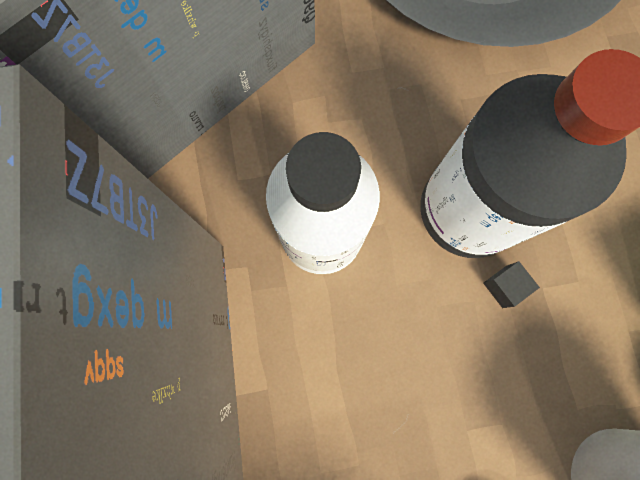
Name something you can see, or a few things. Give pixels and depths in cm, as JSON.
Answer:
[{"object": "cube", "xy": [511, 285], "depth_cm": 28.7}]

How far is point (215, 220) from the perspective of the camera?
315 mm

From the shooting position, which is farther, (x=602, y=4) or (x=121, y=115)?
(x=602, y=4)

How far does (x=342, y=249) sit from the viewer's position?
22.6 cm

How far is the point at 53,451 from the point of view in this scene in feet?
0.311

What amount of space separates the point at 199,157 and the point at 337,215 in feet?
0.512

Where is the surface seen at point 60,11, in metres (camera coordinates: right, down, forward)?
(-0.097, -0.086, 0.178)

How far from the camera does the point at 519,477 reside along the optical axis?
28.5cm

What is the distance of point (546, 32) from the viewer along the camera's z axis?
1.045 feet

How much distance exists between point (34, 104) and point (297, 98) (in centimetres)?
24.3

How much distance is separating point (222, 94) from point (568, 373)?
0.920 feet

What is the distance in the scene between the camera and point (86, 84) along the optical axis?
215mm

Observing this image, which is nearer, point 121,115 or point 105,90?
point 105,90

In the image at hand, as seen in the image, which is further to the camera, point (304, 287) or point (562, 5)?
point (562, 5)

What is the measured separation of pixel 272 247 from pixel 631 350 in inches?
9.33

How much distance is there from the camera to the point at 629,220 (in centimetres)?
31.5

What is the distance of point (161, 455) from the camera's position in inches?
6.06

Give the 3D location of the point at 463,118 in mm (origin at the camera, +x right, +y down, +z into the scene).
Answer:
(99, -84, 329)
